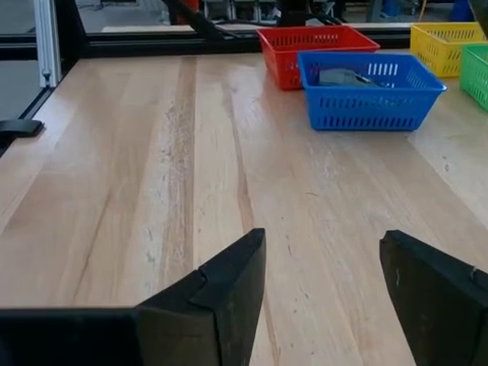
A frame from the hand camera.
1. Looking at the picture, what's the actual width of the blue tray at (388,107), in millimetres? A rough figure will do. Answer in JSON.
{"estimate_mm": 143}
